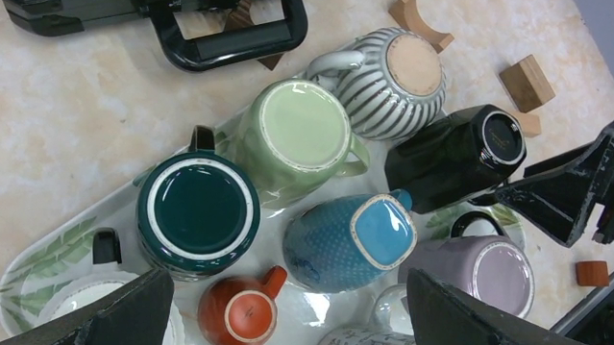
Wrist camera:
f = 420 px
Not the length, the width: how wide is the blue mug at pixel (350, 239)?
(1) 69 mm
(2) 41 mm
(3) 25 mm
1
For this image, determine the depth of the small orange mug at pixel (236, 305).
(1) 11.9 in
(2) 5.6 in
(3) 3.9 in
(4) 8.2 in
1
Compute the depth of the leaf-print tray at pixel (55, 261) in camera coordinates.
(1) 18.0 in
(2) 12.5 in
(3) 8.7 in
2
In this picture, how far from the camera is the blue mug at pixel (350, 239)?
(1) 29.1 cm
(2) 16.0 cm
1
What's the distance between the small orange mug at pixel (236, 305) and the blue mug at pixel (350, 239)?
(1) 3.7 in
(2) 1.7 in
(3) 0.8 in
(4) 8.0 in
1
